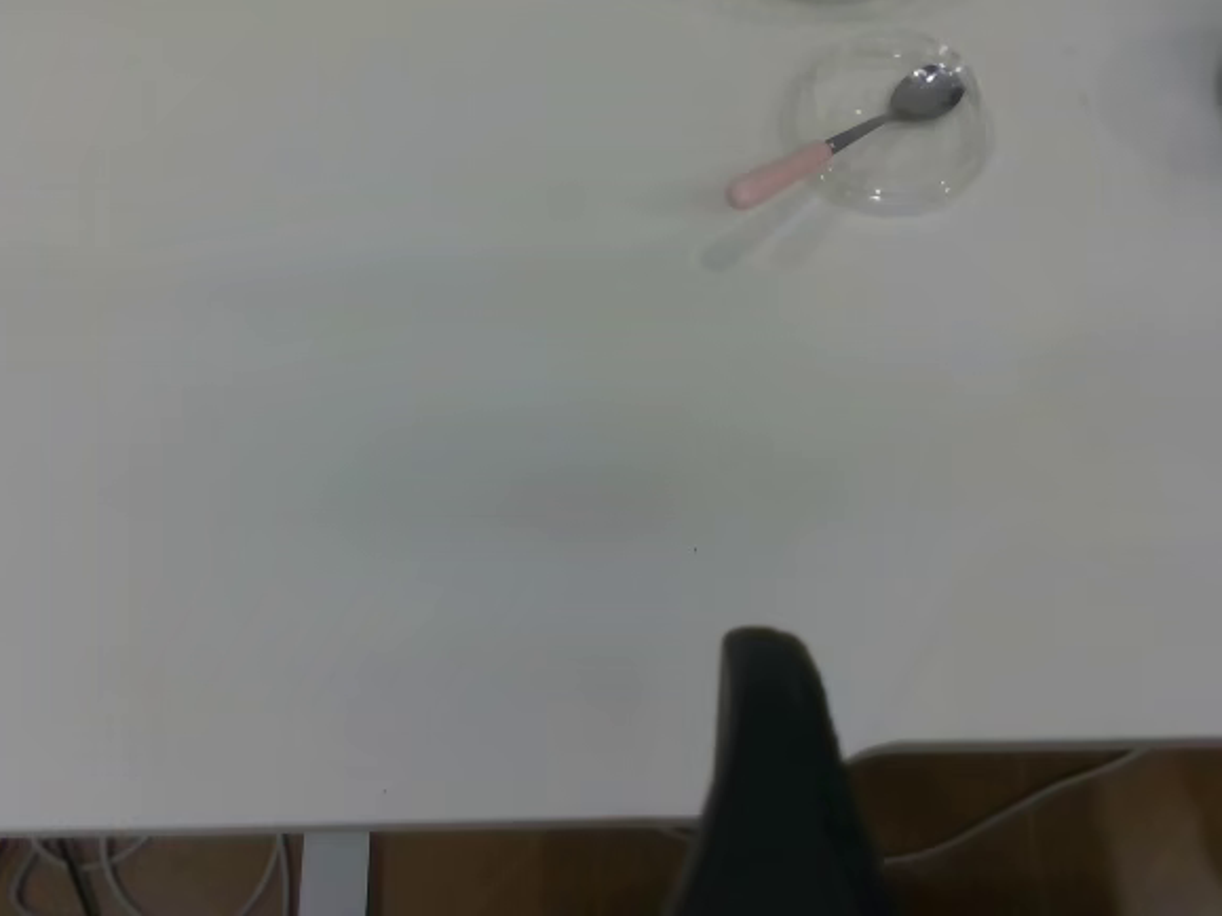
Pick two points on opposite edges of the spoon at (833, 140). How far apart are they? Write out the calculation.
Physical size ≈ 12.1 cm
Edges: (726, 194), (959, 78)
Apparent size = √((959 - 726)² + (194 - 78)²) = 260 px
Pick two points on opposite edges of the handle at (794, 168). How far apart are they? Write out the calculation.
Physical size ≈ 5.2 cm
Edges: (728, 201), (832, 150)
Apparent size = √((832 - 728)² + (201 - 150)²) = 116 px
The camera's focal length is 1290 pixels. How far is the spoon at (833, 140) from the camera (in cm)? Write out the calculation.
Depth = focal length · physical size / apparent size = 1290 · 12.1 / 260 = 60.0 cm
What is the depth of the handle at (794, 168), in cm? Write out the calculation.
Depth = focal length · physical size / apparent size = 1290 · 5.2 / 116 = 57.8 cm
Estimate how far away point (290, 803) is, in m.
0.460
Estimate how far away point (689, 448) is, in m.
0.515
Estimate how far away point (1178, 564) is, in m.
0.491
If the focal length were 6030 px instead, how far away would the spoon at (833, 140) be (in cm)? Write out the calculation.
Depth = focal length · physical size / apparent size = 6030 · 12.1 / 260 = 280.6 cm
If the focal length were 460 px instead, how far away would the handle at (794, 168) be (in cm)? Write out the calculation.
Depth = focal length · physical size / apparent size = 460 · 5.2 / 116 = 20.6 cm
